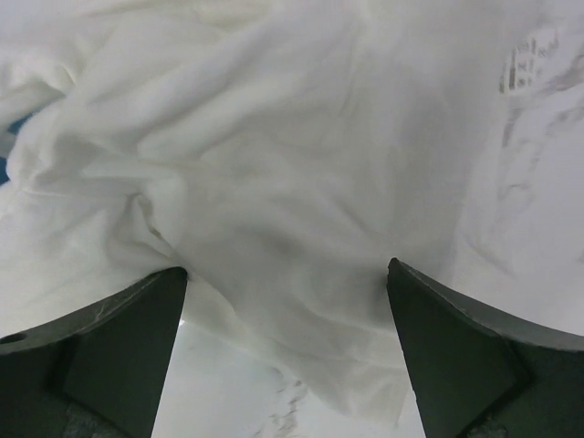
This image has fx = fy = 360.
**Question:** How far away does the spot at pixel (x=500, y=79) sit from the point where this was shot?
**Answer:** That's 15.6 centimetres.

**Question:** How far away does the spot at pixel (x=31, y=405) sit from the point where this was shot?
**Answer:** That's 6.1 centimetres.

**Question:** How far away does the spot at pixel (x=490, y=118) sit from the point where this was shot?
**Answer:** That's 15.9 centimetres.

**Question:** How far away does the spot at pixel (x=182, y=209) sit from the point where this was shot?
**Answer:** That's 13.9 centimetres.

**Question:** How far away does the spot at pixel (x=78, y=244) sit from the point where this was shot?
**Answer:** That's 13.8 centimetres.

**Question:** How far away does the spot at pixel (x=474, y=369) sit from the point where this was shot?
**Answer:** That's 8.0 centimetres.

